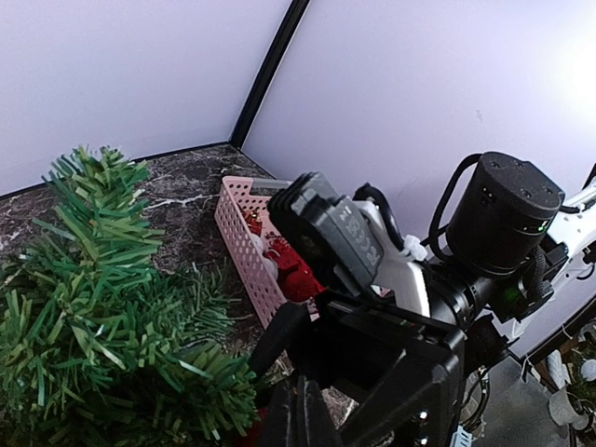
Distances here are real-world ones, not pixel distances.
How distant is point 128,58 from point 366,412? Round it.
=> Roughly 59 cm.
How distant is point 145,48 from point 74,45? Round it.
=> Roughly 14 cm.
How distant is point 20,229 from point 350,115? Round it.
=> Roughly 71 cm.
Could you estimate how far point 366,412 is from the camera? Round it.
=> That's 11 cm.
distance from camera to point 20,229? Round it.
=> That's 36 cm.
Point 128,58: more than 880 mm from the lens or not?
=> No.
